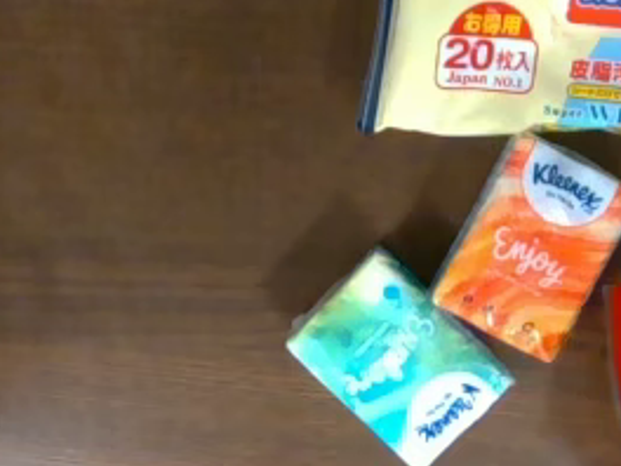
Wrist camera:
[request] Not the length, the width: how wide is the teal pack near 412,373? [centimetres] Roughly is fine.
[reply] 5 cm.
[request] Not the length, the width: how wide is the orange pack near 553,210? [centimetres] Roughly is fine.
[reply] 5 cm.
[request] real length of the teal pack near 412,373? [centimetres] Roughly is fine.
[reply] 7 cm.
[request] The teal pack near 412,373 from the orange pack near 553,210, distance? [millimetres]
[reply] 82 mm.
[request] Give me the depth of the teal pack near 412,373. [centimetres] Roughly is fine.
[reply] 29 cm.
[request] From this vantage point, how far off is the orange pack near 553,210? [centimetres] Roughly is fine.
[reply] 29 cm.
